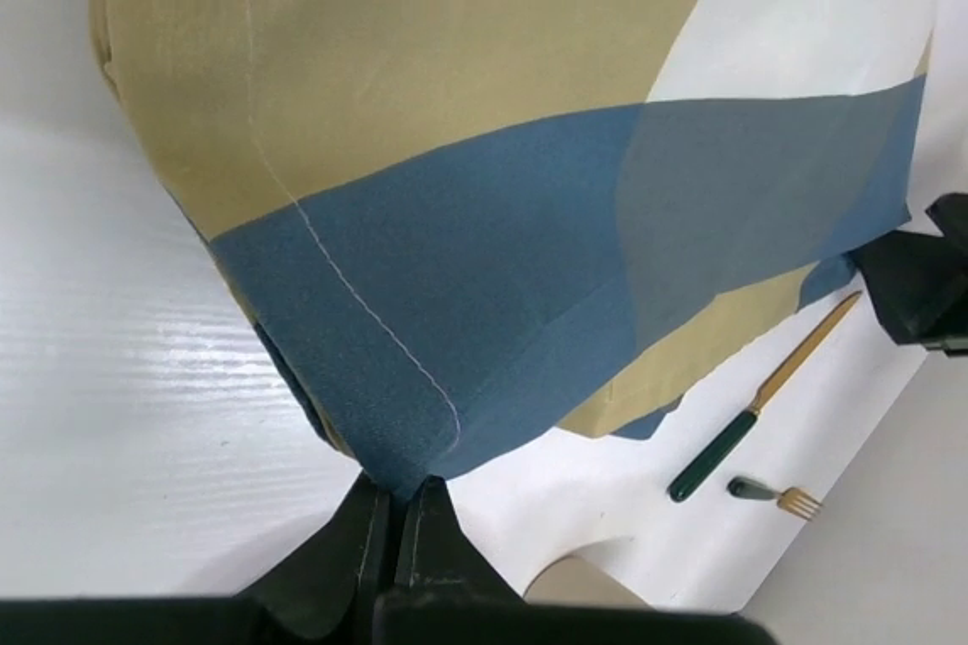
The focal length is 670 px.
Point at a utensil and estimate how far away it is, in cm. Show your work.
Location: (725, 441)
Endpoints: (672, 498), (860, 294)
Size in the image = sqrt((860 - 672)^2 + (498 - 294)^2) = 277 px
Actual size ≈ 19.4 cm
Depth = focal length * actual size / size in the image = 670 * 19.4 / 277 = 46.9 cm
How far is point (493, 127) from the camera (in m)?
0.20
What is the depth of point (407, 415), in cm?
15.4
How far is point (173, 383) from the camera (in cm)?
20.5
